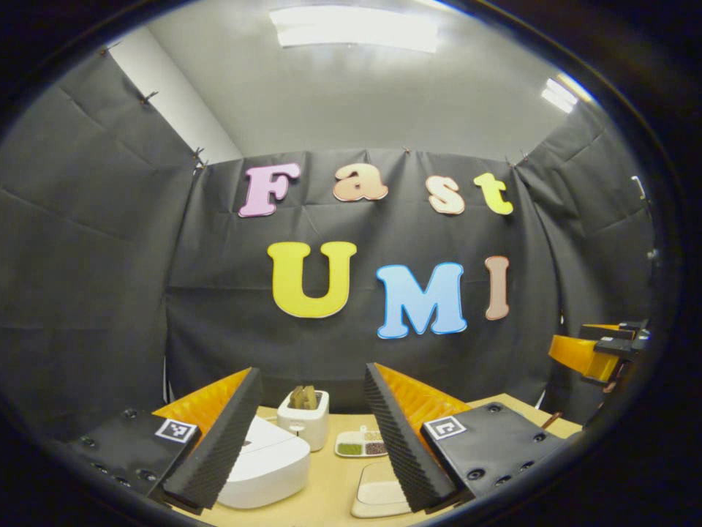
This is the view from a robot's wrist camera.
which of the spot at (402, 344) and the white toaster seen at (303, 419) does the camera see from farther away spot at (402, 344)
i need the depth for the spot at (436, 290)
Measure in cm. 89.1
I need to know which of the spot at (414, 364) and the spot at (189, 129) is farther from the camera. spot at (189, 129)
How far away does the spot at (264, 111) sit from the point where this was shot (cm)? 200.3
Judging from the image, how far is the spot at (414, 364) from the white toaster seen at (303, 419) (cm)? 51.6
